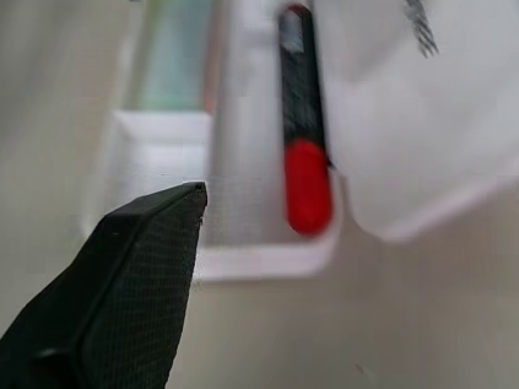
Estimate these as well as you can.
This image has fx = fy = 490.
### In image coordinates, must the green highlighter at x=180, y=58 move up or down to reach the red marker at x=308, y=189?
Down

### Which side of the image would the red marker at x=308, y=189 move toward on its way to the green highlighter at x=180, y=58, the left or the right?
Left

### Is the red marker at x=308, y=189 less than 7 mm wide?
Nope

